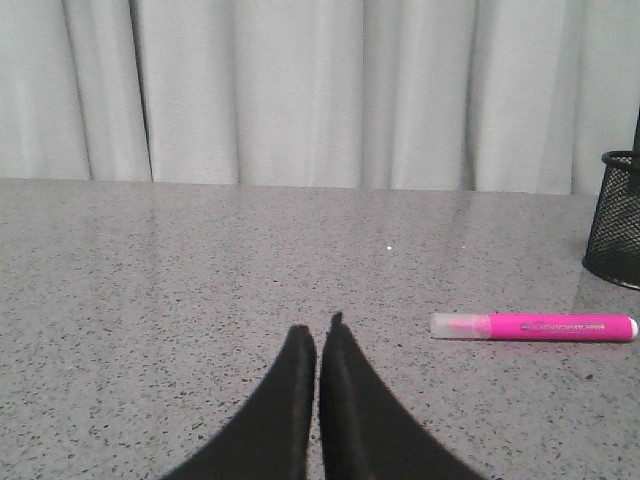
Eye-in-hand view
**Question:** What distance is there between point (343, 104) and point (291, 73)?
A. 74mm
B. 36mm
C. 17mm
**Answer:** A

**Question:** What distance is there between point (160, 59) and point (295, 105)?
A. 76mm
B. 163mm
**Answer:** B

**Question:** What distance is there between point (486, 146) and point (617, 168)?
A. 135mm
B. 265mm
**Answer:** B

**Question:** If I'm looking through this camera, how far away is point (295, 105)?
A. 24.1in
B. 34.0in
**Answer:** A

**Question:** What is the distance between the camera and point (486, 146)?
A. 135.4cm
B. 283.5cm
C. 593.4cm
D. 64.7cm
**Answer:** D

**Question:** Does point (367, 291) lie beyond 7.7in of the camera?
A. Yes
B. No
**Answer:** A

